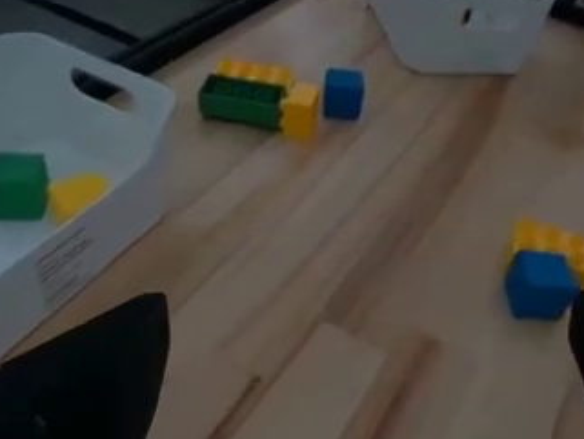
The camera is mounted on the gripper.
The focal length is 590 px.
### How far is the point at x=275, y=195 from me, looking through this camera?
Roughly 0.410 m.

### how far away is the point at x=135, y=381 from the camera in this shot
Roughly 0.093 m.

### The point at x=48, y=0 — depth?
Approximately 2.405 m.

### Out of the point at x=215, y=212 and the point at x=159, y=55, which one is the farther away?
the point at x=159, y=55

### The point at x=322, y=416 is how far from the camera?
Somewhere near 0.294 m.

